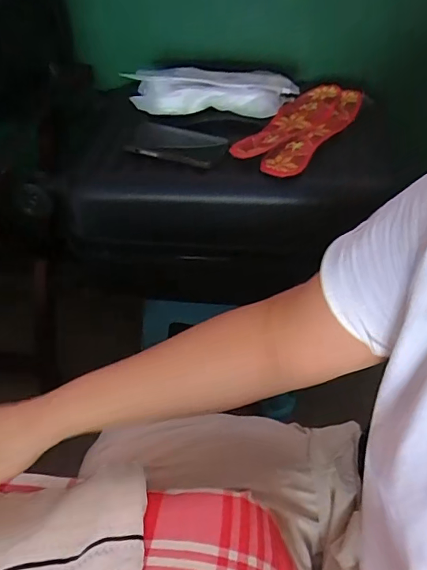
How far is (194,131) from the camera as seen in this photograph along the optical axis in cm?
69.0

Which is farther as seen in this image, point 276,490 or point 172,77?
point 172,77

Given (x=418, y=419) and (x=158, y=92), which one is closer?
(x=418, y=419)

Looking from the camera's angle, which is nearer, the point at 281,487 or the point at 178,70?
the point at 281,487

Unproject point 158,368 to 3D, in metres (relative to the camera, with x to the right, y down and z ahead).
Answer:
(-0.050, 0.077, 0.414)

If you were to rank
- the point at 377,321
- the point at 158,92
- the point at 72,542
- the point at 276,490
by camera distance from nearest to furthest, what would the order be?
the point at 377,321
the point at 72,542
the point at 276,490
the point at 158,92

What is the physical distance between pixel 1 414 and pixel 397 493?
305mm

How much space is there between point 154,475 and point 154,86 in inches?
21.41

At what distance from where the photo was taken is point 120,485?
405 millimetres

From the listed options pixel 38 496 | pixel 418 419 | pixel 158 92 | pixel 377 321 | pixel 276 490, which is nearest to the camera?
pixel 418 419

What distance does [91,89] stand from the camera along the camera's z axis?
884mm

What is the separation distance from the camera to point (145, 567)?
0.352 meters

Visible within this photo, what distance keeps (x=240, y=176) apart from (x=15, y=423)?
1.306 feet

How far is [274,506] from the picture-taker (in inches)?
18.02

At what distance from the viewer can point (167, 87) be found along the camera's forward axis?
69.0cm

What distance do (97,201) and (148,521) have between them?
427 mm

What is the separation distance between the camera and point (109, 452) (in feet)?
1.593

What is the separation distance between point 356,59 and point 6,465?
0.867m

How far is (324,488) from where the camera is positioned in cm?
48.2

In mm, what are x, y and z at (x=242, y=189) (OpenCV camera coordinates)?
(38, -127, 604)

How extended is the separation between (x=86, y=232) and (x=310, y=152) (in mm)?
339

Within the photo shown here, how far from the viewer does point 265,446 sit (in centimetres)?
52.1

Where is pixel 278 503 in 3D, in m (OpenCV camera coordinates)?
(0.067, 0.223, 0.460)
